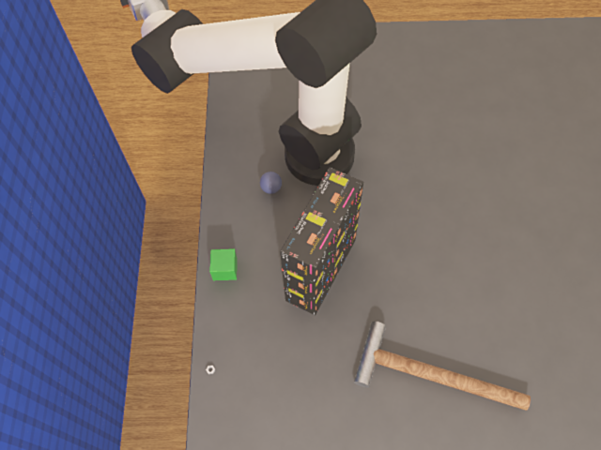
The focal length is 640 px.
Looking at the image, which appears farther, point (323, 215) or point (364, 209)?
point (364, 209)

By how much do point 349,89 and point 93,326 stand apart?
0.883m

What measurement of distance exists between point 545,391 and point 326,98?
61.4cm

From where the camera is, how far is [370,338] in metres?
1.100

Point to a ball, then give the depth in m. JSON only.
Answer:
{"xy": [270, 182], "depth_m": 1.226}

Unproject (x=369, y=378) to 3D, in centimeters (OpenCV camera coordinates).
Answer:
(11.6, 25.7, 107.2)

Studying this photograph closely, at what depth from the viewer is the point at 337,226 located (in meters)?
0.980

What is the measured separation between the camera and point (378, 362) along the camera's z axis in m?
1.088

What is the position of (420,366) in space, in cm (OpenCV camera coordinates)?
(20.1, 23.8, 107.7)

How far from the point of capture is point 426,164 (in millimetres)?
1286

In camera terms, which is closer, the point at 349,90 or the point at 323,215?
the point at 323,215

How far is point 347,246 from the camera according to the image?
1.152 meters

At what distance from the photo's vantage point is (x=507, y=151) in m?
1.296

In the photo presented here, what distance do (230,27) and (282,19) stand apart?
0.108m

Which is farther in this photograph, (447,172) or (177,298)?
(177,298)

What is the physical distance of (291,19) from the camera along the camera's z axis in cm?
98.5

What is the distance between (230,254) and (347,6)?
0.474m

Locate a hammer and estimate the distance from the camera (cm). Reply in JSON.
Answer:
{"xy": [428, 372], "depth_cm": 107.2}

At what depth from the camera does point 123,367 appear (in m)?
1.898
